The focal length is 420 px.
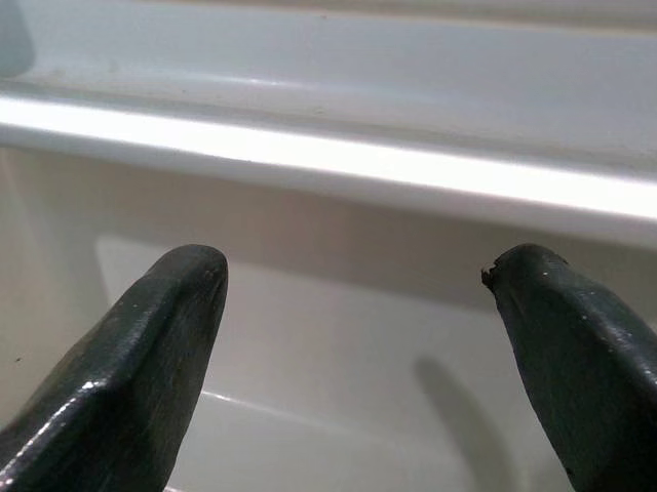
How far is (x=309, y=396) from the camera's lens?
21.8 cm

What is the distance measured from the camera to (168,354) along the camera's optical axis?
2.62 inches

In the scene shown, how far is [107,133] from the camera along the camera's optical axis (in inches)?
5.38

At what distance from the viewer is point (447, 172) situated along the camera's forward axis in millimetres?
112

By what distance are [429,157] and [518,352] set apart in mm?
54

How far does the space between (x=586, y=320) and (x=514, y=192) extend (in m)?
0.049

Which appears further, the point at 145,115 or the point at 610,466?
the point at 145,115

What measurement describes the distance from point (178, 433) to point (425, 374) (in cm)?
13.6

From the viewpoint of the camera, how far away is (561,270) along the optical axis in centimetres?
8.1

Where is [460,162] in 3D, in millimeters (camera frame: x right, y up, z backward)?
(35, 21, -111)

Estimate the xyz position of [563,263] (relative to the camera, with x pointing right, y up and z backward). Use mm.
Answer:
(48, -5, -85)

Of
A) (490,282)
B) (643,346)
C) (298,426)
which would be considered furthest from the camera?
(298,426)

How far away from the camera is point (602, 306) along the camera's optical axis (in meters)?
0.067

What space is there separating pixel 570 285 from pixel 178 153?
0.113m

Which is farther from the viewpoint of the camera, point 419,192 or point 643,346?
point 419,192

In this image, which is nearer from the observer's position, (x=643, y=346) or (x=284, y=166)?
(x=643, y=346)

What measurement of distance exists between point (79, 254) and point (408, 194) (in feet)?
0.654

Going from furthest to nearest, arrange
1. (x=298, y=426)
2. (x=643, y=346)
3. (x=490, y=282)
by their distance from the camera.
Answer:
(x=298, y=426)
(x=490, y=282)
(x=643, y=346)

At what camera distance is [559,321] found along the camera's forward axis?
0.073 metres

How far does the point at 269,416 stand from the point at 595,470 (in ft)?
0.632

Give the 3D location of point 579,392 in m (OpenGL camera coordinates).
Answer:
(0.042, -0.025, -0.068)

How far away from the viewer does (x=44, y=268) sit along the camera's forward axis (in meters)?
0.235

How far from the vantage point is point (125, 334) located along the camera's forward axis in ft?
0.202
